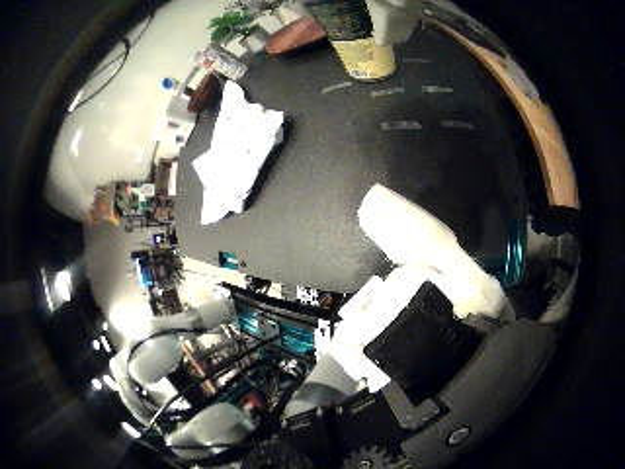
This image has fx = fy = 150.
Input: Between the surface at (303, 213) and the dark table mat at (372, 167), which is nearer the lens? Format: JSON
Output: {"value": "dark table mat at (372, 167)"}
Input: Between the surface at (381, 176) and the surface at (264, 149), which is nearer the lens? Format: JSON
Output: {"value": "surface at (381, 176)"}
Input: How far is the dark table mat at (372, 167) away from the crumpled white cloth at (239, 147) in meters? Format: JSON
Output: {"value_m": 0.222}
